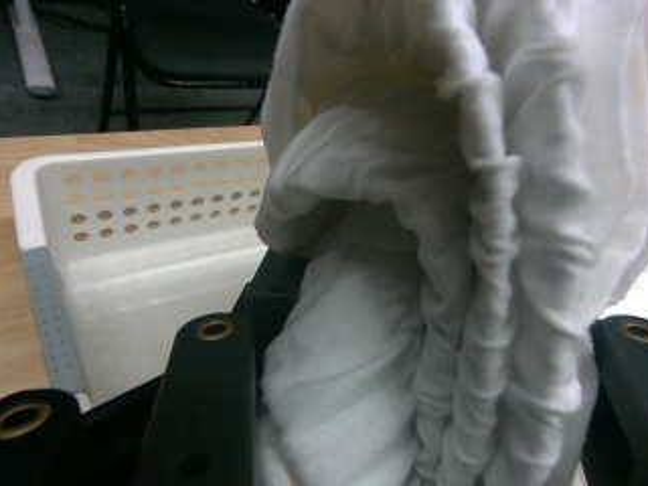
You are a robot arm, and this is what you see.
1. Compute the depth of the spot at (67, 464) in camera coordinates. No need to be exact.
approx. 6 cm
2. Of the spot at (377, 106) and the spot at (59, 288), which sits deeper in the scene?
the spot at (59, 288)
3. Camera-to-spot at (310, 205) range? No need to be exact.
approx. 8 cm
